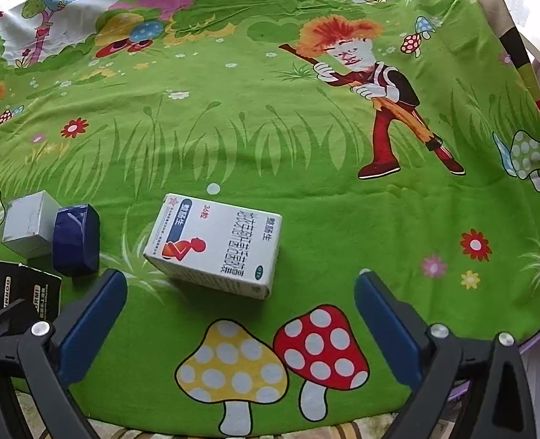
<question>If I'm looking through this camera, how far away is the spot at x=301, y=332?
A: 6.3 cm B: 15.6 cm C: 24.6 cm D: 9.9 cm</question>
<answer>B</answer>
<question>Determine whether the spot at x=360, y=232 is located at a distance greater than 10 cm from the camera.
A: No B: Yes</question>
<answer>B</answer>
<question>From where this photo was taken, how far away is the spot at x=321, y=7?
A: 30.4 cm B: 18.0 cm</question>
<answer>A</answer>
<question>please estimate depth for the spot at x=211, y=321
A: 46.4 cm B: 15.8 cm C: 9.2 cm D: 27.1 cm</question>
<answer>B</answer>
<question>Estimate the distance from the camera to the spot at x=288, y=111.
A: 24.0 cm B: 34.3 cm C: 49.0 cm D: 70.0 cm</question>
<answer>A</answer>
<question>Camera distance of the spot at x=348, y=321?
A: 3.6 cm B: 15.9 cm C: 1.7 cm D: 7.6 cm</question>
<answer>B</answer>
